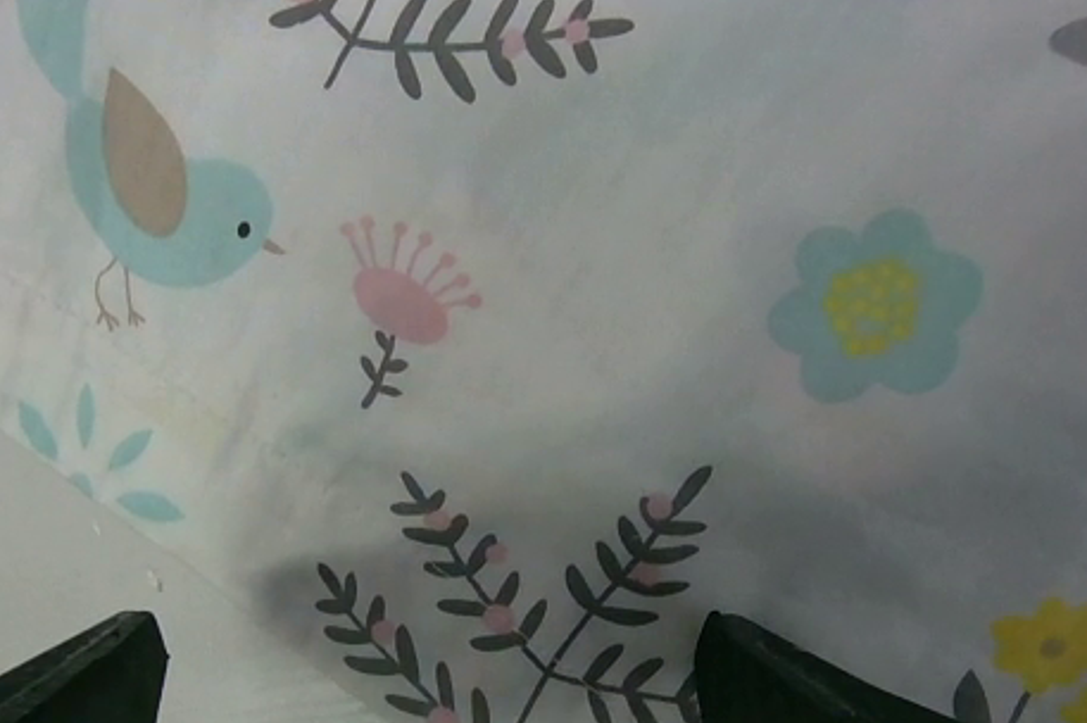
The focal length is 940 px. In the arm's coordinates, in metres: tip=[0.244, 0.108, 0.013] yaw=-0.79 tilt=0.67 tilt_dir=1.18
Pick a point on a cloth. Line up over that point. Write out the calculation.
Cloth: at (624, 222)
Going straight down, the gripper lands at: (447, 607)
Error right in the picture ≈ 0.028 m
Error up in the picture ≈ 0.062 m
Picture right, in the arm's axes = (cos(yaw), sin(yaw)) = (cos(-0.79), sin(-0.79)) = (0.704, -0.710)
Picture up, in the arm's axes = (-sin(yaw), cos(yaw)) = (0.710, 0.704)
Move = error right × picture right + error up × picture up = 0.028 × (0.704, -0.710) + 0.062 × (0.710, 0.704) = (0.064, 0.024) m
New position = tip + move = (0.244, 0.108) + (0.064, 0.024) = (0.308, 0.132) m
Length of the move = √(0.064² + 0.024²) = 0.068 m
Already lined up (within 0.02 m)? 0.068 ≥ 0.02, so no
